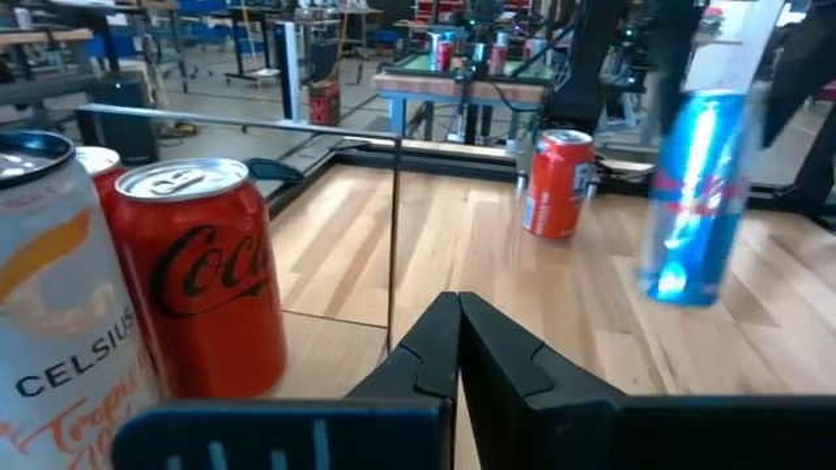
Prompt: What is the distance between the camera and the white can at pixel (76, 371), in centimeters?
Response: 12.4

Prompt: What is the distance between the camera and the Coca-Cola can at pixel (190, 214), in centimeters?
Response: 17.3

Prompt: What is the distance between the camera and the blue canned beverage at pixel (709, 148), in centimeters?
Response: 24.5

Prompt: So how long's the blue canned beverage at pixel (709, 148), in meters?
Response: 0.132

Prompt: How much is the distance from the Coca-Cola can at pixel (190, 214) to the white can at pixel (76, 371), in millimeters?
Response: 70

